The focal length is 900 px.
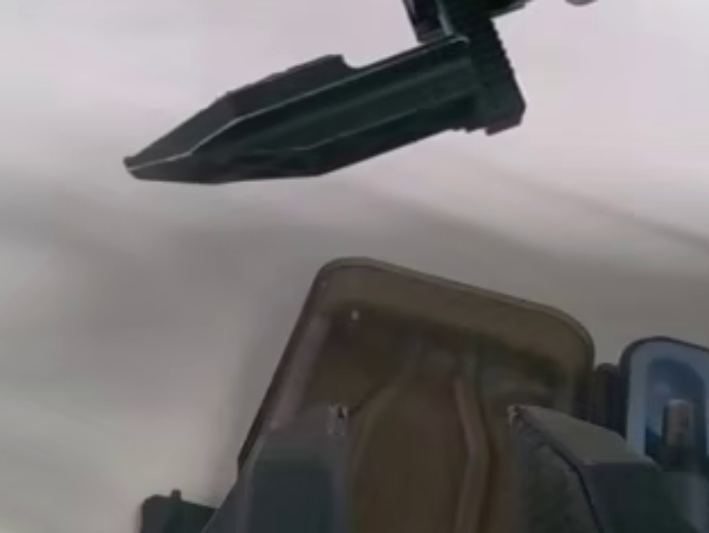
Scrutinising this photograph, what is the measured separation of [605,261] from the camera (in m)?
0.295

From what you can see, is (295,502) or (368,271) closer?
(295,502)

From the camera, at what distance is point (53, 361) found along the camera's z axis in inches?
9.12

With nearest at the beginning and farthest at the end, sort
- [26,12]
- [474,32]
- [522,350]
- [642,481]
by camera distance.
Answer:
[642,481] < [474,32] < [522,350] < [26,12]

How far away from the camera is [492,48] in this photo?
0.608 feet

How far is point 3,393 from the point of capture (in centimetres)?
22.2

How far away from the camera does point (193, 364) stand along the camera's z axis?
23.7 centimetres

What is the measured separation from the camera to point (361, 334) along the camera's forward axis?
0.803ft

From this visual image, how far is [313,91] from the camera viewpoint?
0.186 metres

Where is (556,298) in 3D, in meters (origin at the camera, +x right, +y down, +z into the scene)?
(0.062, 0.010, 0.277)

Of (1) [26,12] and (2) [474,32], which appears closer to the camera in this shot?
(2) [474,32]

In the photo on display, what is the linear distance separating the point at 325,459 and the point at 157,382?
0.157 m

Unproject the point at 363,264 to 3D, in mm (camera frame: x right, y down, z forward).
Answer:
(3, 0, 261)

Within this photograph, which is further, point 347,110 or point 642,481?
point 347,110

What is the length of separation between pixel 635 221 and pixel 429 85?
0.154 m

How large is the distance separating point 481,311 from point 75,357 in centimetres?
11.2

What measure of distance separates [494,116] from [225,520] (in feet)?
0.441

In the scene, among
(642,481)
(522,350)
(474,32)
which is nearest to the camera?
(642,481)

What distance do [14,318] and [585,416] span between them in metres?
0.155

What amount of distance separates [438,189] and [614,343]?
0.268 feet

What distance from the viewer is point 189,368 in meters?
0.235

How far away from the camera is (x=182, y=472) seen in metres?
0.211

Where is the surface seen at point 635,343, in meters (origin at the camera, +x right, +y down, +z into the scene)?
(0.078, 0.022, 0.248)
